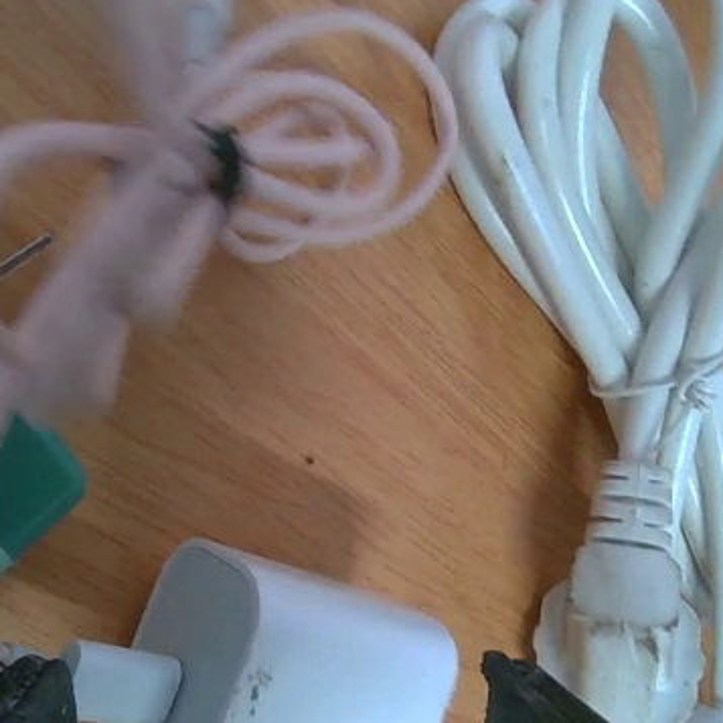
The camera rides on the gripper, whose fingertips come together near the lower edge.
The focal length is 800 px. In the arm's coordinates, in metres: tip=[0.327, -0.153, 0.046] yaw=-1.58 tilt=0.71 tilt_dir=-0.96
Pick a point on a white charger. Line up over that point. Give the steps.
White charger: at (294, 703)
Going straight down, the gripper lands at: (247, 689)
Error right in the image ≈ 0.006 m
Error up in the image ≈ -0.002 m
Image right, in the arm's axes = (cos(yaw), sin(yaw)) = (cos(-1.58), sin(-1.58)) = (-0.009, -1.000)
Image up, in the arm's axes = (-sin(yaw), cos(yaw)) = (1.000, -0.009)
Move = error right × image right + error up × image up = 0.006 × (-0.009, -1.000) + (-0.002) × (1.000, -0.009) = (-0.002, -0.006) m
New position = tip + move = (0.327, -0.153) + (-0.002, -0.006) = (0.325, -0.159) m
Length of the move = √((-0.002)² + (-0.006)²) = 0.006 m
Lined up before moving (within 0.02 m)? 0.006 < 0.02, so yes
